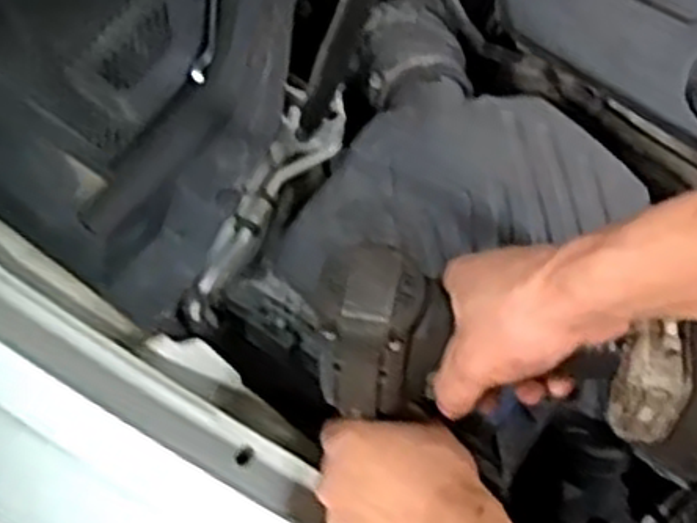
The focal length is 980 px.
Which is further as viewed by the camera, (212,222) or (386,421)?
(212,222)

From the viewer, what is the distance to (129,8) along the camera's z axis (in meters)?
0.705

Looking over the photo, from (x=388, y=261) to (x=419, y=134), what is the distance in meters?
0.193

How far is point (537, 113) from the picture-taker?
2.404ft

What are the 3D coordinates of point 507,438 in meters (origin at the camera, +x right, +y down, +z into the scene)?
(0.108, 0.118, 0.671)

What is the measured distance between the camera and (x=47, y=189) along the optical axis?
69.9cm

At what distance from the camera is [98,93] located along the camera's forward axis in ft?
2.244

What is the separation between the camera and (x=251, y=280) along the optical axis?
0.726 metres

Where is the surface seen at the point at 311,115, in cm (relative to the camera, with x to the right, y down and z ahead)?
(-2.4, -9.8, 65.6)

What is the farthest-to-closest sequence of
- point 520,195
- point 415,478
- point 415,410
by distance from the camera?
point 520,195
point 415,410
point 415,478

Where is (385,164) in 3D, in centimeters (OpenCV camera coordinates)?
(2.7, -7.1, 70.7)

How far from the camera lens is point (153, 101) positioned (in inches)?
27.18

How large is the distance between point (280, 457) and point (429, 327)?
6.69 inches

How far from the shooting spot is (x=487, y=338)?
1.691ft

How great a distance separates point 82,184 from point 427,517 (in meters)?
0.332

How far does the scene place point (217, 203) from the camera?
69.9cm

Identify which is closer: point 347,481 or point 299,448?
point 347,481

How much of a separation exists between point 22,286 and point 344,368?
10.29 inches

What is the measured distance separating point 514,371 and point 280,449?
0.199 meters

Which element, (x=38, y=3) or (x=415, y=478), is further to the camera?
(x=38, y=3)

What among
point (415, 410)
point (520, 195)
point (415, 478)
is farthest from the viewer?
point (520, 195)

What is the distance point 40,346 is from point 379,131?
0.271 m

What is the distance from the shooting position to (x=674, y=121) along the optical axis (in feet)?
2.467
